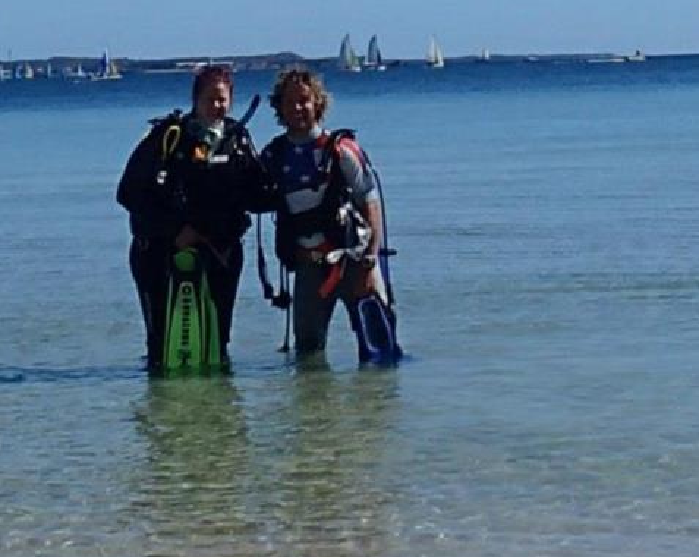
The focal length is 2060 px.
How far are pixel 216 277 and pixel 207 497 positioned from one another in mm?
2536

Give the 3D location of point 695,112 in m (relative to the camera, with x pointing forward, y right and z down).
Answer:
(49.05, 8.18, -3.94)

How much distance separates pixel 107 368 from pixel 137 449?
2.10 m

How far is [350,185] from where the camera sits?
30.2 feet

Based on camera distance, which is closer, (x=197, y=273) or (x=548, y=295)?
(x=197, y=273)

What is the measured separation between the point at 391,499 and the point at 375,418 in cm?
151

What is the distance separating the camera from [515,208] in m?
19.0

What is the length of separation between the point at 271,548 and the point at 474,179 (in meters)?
17.8

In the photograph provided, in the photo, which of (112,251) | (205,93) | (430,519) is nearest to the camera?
(430,519)

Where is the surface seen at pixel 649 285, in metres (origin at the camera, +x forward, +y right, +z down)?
(12.77, 1.85, 0.04)

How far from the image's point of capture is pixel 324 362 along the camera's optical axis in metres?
9.93

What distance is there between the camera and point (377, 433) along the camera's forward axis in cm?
823

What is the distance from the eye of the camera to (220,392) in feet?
30.7

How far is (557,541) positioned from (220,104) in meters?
3.47

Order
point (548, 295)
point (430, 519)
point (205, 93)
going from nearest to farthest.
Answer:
point (430, 519), point (205, 93), point (548, 295)

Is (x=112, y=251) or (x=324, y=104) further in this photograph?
(x=112, y=251)

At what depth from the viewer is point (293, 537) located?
6.56 meters

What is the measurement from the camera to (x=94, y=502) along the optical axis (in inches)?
279

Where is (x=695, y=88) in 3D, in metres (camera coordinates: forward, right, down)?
(78.28, 13.06, -7.17)

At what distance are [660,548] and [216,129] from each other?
3670mm

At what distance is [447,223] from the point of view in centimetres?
1763

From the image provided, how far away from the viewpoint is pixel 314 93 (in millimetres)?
9187

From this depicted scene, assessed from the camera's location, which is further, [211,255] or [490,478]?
[211,255]
